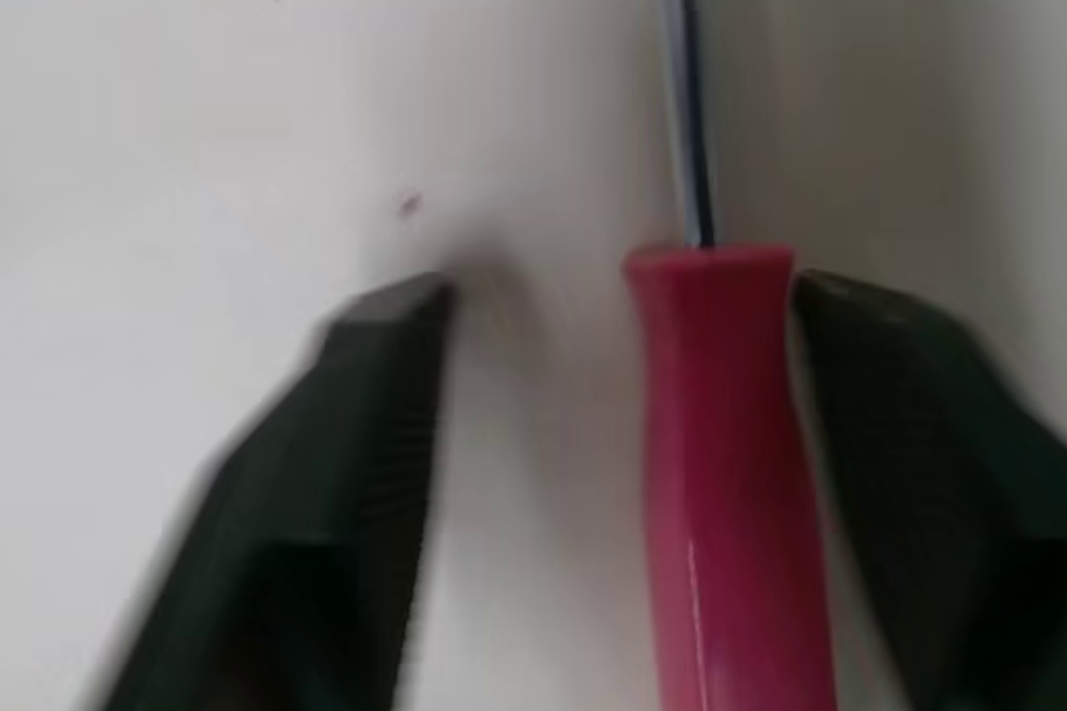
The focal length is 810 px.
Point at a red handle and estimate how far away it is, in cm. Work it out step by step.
Position in the image: (743, 638)
Edges: (647, 499), (812, 484)
Size in the image = sqrt((812 - 647)^2 + (499 - 484)^2) = 166 px
Real size ≈ 2.0 cm
Depth = focal length * real size / size in the image = 810 * 2.0 / 166 = 9.8 cm
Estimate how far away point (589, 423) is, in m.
0.101
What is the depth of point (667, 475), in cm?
9.7
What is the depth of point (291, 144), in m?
0.098
